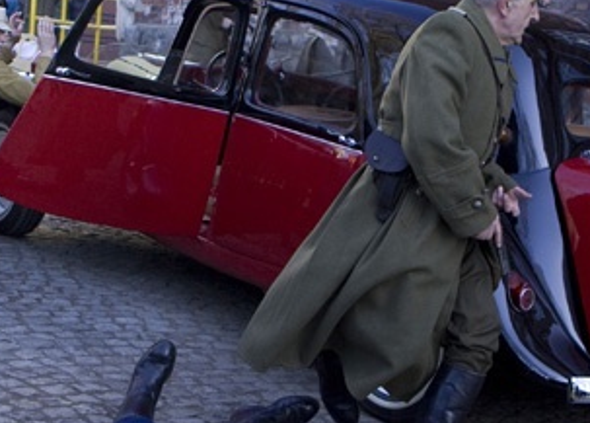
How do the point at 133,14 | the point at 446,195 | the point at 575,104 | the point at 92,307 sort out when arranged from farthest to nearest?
the point at 133,14
the point at 92,307
the point at 575,104
the point at 446,195

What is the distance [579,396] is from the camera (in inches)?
183

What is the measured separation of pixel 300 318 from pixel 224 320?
2.26 meters

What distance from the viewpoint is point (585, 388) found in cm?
465

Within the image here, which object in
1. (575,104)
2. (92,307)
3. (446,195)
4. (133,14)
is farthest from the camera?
(133,14)

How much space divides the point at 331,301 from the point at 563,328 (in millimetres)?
952

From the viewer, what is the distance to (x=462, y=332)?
4424 millimetres

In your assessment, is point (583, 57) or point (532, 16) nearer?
point (532, 16)

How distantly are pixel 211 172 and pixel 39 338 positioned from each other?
1180mm

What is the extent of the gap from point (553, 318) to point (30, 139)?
10.8ft

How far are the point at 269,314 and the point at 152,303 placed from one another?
2.37m

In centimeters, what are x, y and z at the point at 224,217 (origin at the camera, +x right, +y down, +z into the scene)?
(-33, 3, 638)

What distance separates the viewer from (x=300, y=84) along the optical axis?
6264 mm

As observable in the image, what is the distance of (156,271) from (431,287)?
351cm

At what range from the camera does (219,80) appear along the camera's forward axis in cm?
662

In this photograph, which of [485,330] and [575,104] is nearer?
[485,330]

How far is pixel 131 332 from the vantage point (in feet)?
20.5

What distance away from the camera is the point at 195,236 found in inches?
258

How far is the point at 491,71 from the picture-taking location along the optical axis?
443cm

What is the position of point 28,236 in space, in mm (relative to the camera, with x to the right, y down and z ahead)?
(-1632, 154, 8196)

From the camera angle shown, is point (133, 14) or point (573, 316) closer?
point (573, 316)

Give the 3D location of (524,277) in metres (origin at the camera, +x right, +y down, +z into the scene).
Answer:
(0.84, 0.24, 5.01)

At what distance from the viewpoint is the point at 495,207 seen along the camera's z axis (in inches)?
173
